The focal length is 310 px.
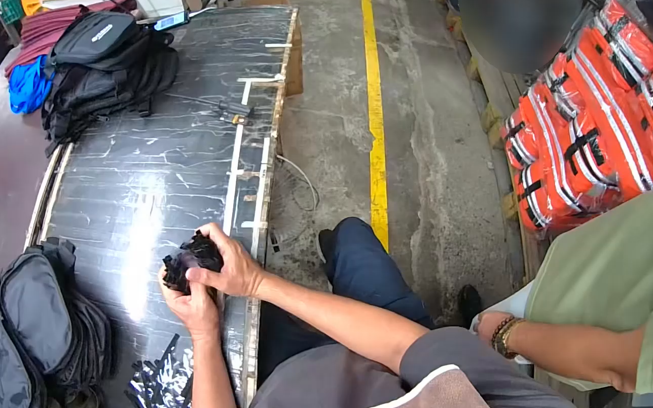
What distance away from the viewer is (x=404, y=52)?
74.29 inches

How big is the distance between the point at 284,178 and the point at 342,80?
0.762 meters

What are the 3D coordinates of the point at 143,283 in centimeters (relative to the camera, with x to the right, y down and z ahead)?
(-36.3, 16.1, 53.1)

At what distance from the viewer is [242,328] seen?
0.514 m

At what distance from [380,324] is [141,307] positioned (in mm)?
451

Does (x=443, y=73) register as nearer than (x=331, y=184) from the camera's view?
No

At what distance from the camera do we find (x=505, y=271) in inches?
53.10

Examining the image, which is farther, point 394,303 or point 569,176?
point 569,176

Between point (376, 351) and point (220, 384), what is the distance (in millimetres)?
256

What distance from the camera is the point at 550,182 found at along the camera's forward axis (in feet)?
3.629

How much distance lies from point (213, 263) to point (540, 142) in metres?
1.427

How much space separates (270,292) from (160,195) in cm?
32.9

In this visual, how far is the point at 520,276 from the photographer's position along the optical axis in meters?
1.311

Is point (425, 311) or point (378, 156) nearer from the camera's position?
point (425, 311)

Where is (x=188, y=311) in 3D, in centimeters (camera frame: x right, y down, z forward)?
(-21.9, 17.2, 44.3)

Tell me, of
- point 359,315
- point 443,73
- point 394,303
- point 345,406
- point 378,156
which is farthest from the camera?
point 443,73

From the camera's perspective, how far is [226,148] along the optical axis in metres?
0.644

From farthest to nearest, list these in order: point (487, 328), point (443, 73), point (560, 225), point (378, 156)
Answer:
point (443, 73), point (378, 156), point (560, 225), point (487, 328)

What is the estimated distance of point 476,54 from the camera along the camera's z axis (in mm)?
1743

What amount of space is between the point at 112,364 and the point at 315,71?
5.780 ft

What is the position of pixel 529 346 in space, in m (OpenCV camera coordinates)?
(0.319, 0.225, 0.375)

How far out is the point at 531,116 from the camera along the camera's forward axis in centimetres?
126.6

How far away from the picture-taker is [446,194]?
1.509 m
